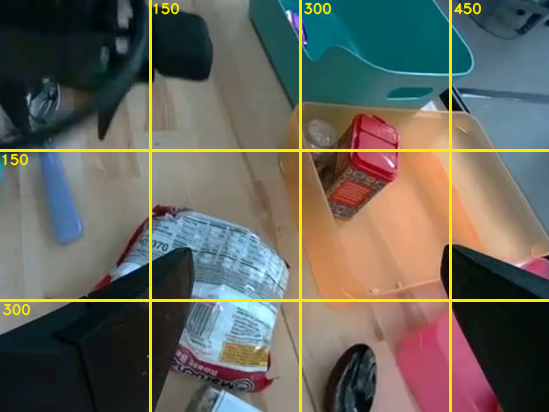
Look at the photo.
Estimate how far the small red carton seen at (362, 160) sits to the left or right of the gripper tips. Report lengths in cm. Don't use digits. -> Right by five centimetres.
